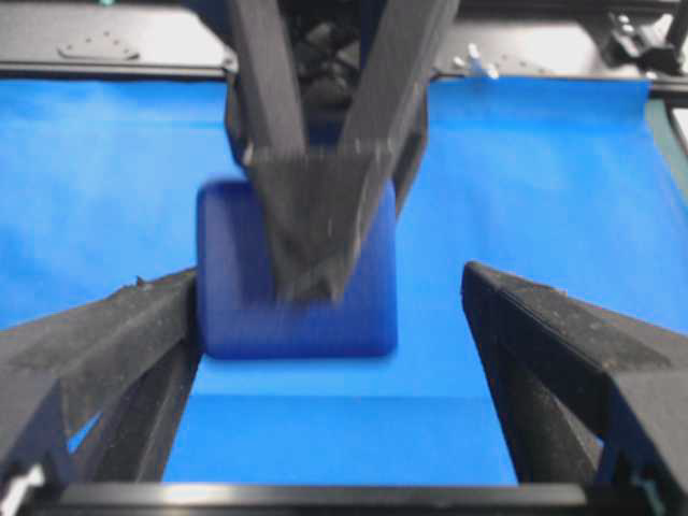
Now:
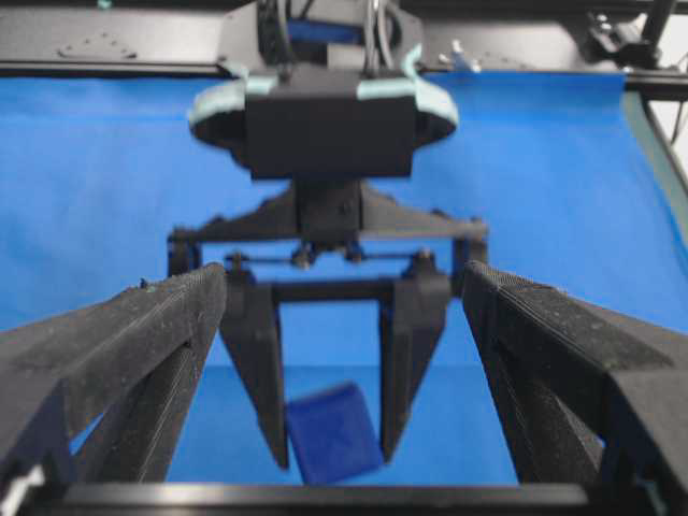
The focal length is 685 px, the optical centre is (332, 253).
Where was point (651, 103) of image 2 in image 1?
[675, 112]
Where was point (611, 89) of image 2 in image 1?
[633, 97]
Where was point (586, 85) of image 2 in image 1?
[607, 92]
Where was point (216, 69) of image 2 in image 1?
[222, 72]
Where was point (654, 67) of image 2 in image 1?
[678, 73]
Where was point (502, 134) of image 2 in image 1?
[519, 144]
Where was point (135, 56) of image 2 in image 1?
[138, 57]
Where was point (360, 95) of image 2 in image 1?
moved
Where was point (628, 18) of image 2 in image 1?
[651, 20]
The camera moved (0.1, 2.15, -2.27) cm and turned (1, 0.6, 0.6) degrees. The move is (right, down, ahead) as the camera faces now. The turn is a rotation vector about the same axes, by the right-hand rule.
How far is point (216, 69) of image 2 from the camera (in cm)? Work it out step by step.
Same point in image 1: (222, 72)
Lens distortion: small
Corrected for the turn = (222, 72) rotated by (-1, -0.6, -0.6) degrees = (213, 86)
Disparity in y = 86 - 69 = 17 px
Pixels from centre = 86 - 253 = -167 px
Depth = (focal length × move down - pixels from centre × move ahead) / disparity = (685 × 2.15 - (-167) × (-2.27)) / 17 = (1472.75 - 379.09) / 17 = 1093.66 / 17 = 64.3 cm
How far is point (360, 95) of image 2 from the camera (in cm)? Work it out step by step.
Same point in image 1: it moved, so can't triangulate
Depth ≈ 23.1 cm
